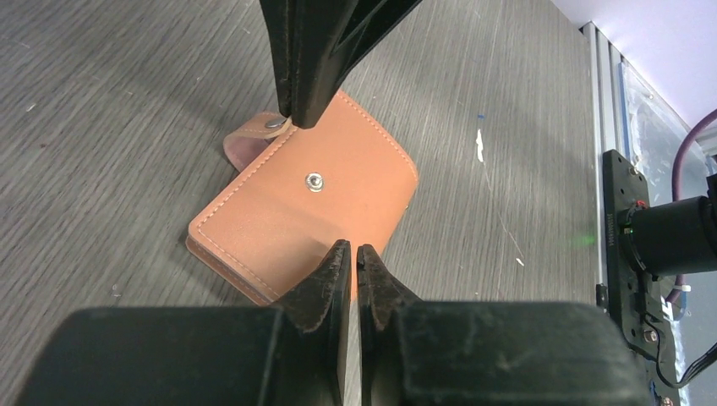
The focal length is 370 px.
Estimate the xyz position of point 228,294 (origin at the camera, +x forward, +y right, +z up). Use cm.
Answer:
(15.4, -5.5, -3.8)

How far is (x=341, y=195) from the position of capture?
0.171 m

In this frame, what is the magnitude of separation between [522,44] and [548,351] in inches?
15.91

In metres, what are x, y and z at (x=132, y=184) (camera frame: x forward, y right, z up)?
(0.147, -0.092, 0.008)

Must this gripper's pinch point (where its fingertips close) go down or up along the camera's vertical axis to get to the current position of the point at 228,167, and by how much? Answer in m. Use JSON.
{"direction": "up", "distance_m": 0.035}

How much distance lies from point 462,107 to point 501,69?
8.3 centimetres

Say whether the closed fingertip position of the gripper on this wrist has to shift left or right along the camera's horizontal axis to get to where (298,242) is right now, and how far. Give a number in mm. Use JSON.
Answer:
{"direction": "left", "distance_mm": 23}

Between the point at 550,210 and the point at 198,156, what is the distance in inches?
10.71

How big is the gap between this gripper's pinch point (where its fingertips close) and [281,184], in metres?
0.041

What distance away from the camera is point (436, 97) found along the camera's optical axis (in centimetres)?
26.6

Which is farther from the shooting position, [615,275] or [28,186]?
[615,275]

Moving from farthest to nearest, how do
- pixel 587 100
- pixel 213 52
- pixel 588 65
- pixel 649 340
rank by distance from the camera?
pixel 588 65
pixel 587 100
pixel 649 340
pixel 213 52

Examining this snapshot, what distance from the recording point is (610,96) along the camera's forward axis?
443mm

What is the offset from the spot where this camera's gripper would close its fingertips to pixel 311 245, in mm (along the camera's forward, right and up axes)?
(7, -17, 1)

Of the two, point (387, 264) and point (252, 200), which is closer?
point (252, 200)

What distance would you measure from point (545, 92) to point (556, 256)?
0.171m

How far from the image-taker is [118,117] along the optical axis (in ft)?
0.496

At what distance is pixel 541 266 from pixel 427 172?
0.395ft

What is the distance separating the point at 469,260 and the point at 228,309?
0.220m

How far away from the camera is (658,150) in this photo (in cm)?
46.3

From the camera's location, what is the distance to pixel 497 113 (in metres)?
0.303

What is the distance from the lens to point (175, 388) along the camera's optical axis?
0.098 feet

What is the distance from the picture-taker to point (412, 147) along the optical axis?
0.780 ft

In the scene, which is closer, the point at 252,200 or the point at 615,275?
the point at 252,200

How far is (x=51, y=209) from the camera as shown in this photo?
0.429 feet

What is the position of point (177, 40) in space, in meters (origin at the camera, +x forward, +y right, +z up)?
(0.174, -0.087, 0.079)

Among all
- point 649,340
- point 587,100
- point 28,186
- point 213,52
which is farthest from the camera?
point 587,100
